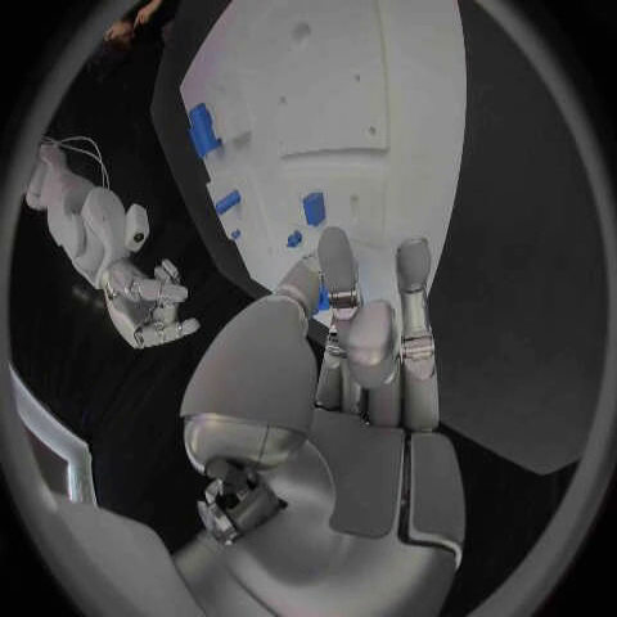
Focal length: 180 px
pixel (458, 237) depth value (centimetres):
10.2
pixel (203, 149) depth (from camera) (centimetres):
18.2
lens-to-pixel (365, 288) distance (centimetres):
19.4
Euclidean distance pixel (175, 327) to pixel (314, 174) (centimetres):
25.4
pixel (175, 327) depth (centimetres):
21.9
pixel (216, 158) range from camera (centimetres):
23.1
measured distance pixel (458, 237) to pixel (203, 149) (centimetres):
31.2
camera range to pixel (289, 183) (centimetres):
17.0
